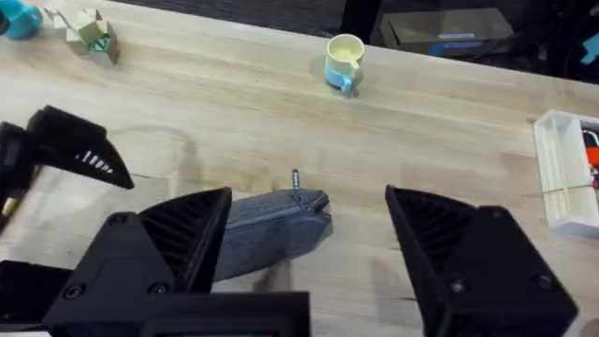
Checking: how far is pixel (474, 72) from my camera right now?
About 613 millimetres.
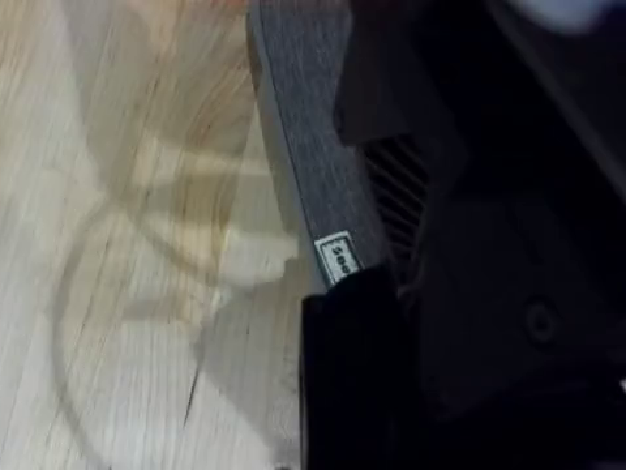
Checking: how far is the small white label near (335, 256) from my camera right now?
About 222 millimetres.
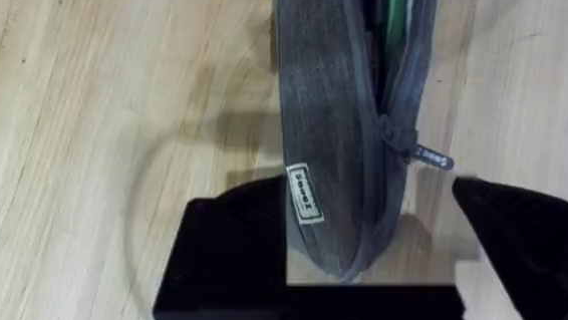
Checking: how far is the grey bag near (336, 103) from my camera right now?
About 200 millimetres.
